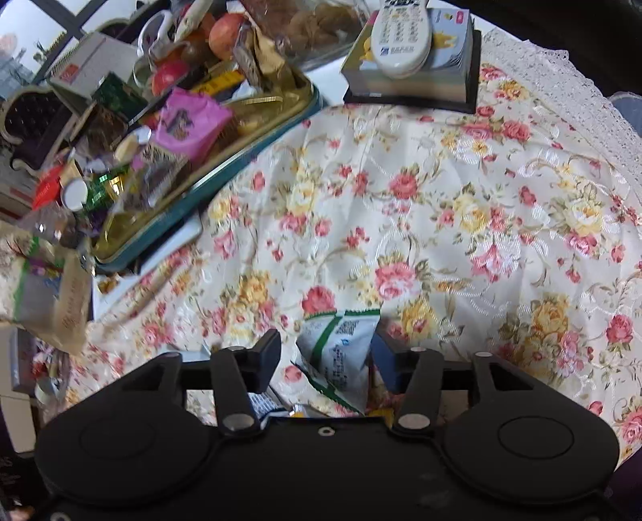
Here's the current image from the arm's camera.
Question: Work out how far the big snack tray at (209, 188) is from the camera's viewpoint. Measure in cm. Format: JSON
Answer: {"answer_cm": 25.5}

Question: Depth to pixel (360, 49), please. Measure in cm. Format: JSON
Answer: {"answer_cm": 23.6}

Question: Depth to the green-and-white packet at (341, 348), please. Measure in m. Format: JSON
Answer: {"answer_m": 0.126}

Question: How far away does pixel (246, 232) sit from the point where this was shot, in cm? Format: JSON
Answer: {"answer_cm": 24.4}

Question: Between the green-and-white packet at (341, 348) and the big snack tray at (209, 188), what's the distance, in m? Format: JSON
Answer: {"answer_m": 0.203}

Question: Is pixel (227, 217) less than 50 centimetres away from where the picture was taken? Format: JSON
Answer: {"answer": true}

